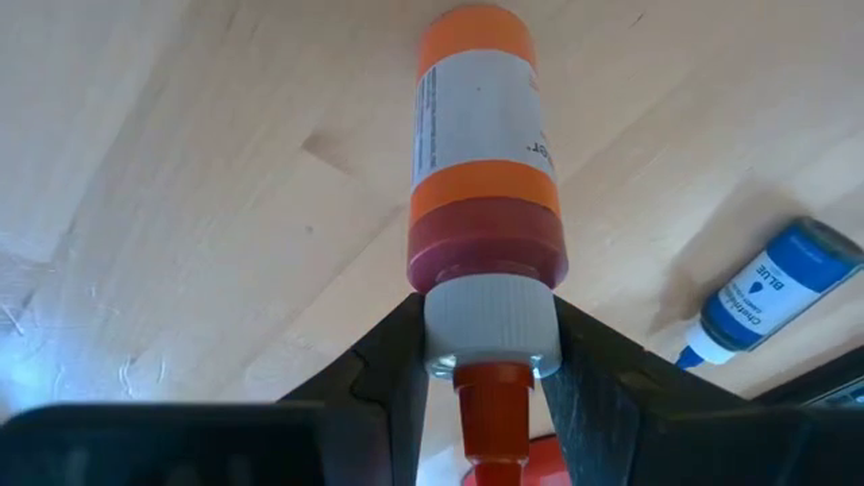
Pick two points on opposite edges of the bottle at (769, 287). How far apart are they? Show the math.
Real size ≈ 10.8 cm
Endpoints: (681, 353), (841, 234)
Size in pixels = √((841 − 681)² + (353 − 234)²) = 199 px
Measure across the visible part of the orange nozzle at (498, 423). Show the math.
Real size ≈ 1.2 cm
Endpoints: (462, 423), (527, 423)
Size in pixels = 527 − 462 = 65 px
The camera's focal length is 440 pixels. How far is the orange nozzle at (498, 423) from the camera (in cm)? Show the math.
Distance from the camera = focal length × real size ÷ size in pixels = 440 × 1.2 ÷ 65 = 8.1 cm
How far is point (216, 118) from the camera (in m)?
0.137
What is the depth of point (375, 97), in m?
0.143
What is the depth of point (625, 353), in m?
0.071
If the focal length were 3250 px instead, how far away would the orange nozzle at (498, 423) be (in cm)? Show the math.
Distance from the camera = focal length × real size ÷ size in pixels = 3250 × 1.2 ÷ 65 = 60.0 cm
